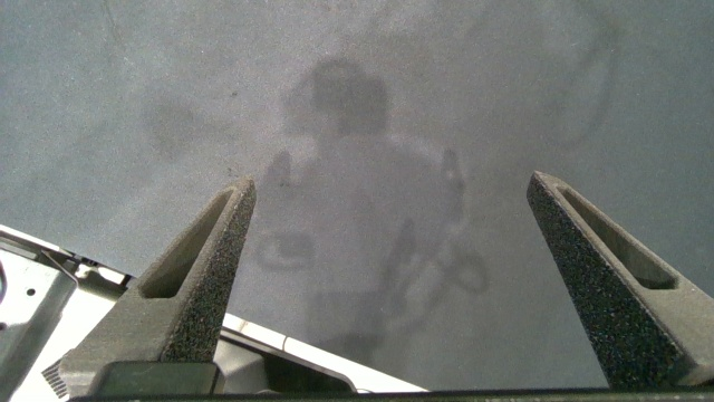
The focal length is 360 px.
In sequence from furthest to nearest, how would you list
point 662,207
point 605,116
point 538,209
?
1. point 662,207
2. point 605,116
3. point 538,209

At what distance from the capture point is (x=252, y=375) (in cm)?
34.2

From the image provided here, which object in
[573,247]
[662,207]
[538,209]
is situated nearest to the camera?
[573,247]

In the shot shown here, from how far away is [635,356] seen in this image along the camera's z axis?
0.076m

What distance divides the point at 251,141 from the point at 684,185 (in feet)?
0.938

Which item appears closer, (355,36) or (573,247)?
(573,247)

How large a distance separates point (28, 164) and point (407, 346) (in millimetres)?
274

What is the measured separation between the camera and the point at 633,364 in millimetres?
77

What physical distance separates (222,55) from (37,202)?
0.149 meters

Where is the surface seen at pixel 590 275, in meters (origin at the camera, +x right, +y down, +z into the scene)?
(0.057, 0.018, 0.090)

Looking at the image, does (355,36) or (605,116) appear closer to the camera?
(355,36)

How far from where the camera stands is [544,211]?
4.42 inches

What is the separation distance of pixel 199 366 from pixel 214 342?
3.0cm

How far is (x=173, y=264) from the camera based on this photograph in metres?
0.085

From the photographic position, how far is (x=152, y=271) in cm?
8.1

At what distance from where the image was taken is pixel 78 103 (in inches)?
8.13

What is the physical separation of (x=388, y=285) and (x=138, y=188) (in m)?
0.174

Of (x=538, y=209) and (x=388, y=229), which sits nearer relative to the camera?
(x=538, y=209)

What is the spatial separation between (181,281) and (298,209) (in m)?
0.151

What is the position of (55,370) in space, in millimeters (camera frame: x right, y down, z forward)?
(-263, 144, 309)

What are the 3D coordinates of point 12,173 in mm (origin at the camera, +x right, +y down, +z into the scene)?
(-209, -17, 216)

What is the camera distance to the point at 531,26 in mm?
206

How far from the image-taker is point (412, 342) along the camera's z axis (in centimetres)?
27.0
